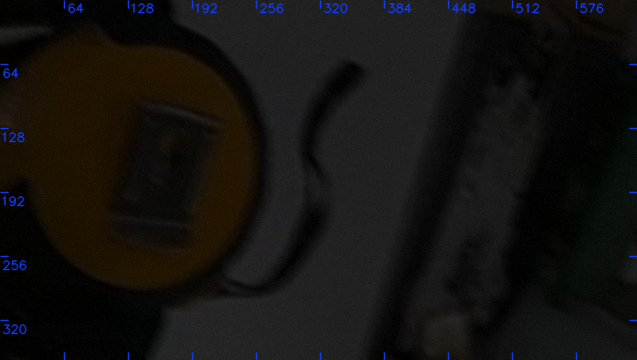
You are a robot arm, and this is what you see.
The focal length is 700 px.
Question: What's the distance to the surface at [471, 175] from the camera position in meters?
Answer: 1.97 m

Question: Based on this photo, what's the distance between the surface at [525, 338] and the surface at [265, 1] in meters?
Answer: 2.23 m

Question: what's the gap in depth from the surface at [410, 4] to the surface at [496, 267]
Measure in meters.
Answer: 1.84 m

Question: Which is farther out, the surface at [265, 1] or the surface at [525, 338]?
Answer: The surface at [525, 338]

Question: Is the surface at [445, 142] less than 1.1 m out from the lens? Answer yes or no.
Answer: No

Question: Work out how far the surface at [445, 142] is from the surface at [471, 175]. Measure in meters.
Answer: 0.19 m

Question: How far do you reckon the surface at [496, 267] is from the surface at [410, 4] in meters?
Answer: 1.96 m

